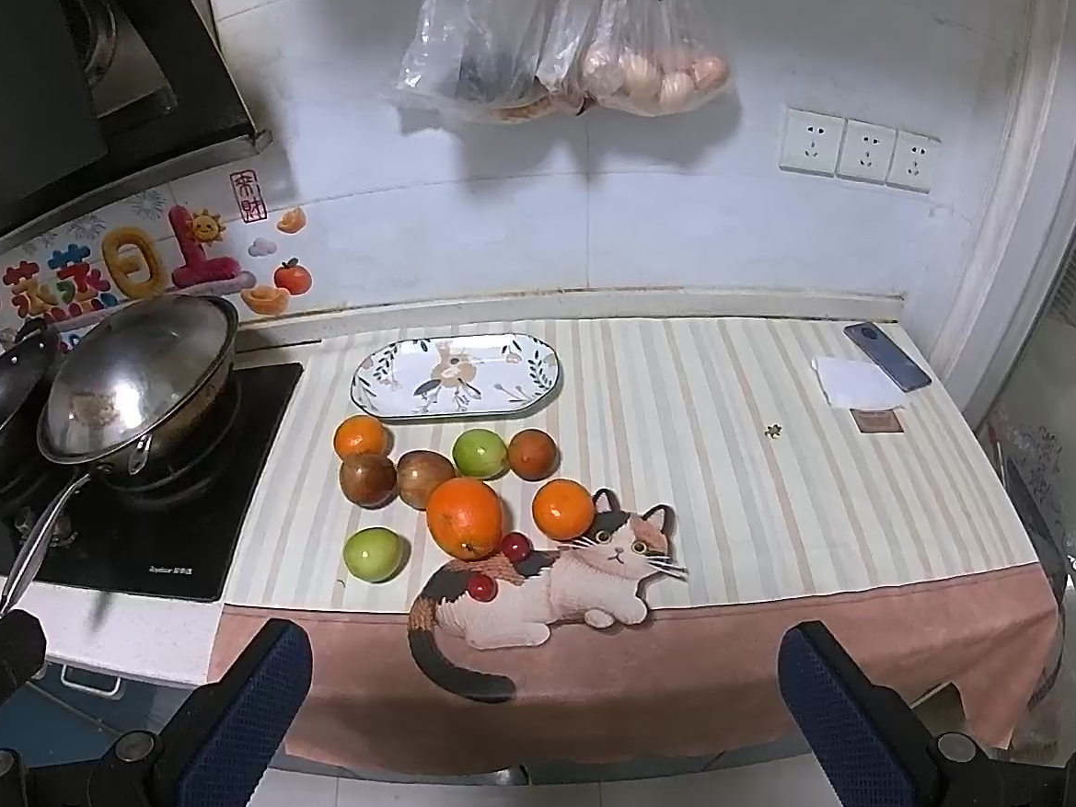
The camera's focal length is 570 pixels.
Next: overall length of the oval patterned plate. [cm] Digits only. 27.9
How far is the phone at x=886, y=353 located from the orange at x=462, y=512, in cm? Digits only. 69.0
Can you tell me whether the orange at x=462, y=512 or the oval patterned plate is closer to the camera? orange
How wide must the gripper open to fit around the orange at x=462, y=512, in cm? Digits only. 7.6
So how far is the green apple at x=375, y=553 from the oval patterned plate at x=436, y=374, in cm? Digits only. 29.6
